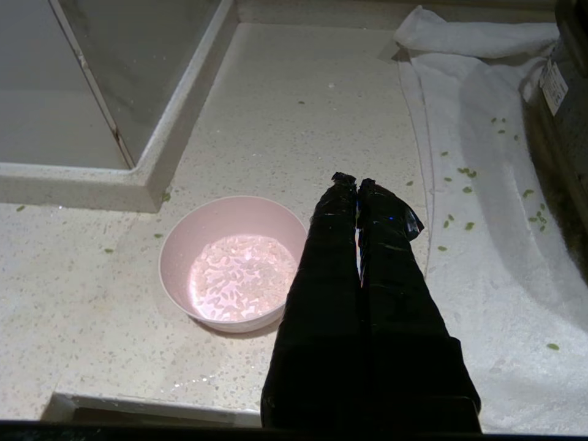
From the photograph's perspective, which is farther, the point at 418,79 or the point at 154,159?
the point at 418,79

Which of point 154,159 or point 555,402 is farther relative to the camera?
point 154,159

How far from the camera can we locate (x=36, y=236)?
39.4 centimetres

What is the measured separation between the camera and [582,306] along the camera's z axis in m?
0.321

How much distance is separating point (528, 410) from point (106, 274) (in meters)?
0.358

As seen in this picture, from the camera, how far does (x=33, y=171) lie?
39.3cm

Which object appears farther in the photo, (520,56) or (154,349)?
(520,56)

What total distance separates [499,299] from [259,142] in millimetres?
303

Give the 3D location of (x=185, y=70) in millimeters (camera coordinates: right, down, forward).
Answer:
(-128, -180, 494)

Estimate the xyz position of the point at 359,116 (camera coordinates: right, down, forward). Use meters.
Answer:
(0.084, -0.130, 0.500)

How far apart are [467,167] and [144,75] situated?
34.5cm

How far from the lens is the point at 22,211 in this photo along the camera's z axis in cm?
41.4

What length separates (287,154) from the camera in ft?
1.502

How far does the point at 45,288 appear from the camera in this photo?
0.358 meters

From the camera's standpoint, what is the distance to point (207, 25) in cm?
56.9

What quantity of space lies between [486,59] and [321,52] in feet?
0.766

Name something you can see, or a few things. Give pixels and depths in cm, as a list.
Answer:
- pale pink bowl (231, 262): 36.3 cm

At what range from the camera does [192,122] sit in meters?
0.486
